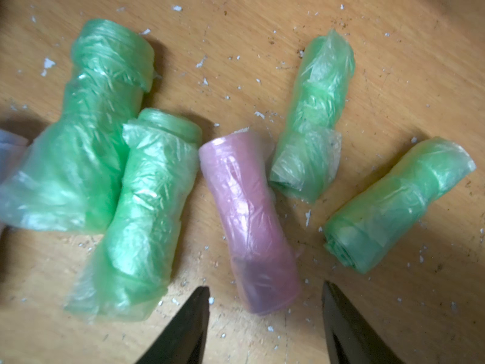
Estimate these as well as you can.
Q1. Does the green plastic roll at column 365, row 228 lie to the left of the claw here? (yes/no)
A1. no

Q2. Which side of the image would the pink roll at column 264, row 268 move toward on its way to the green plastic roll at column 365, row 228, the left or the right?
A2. right

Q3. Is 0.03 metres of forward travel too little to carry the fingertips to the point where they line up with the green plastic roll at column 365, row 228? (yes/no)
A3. yes

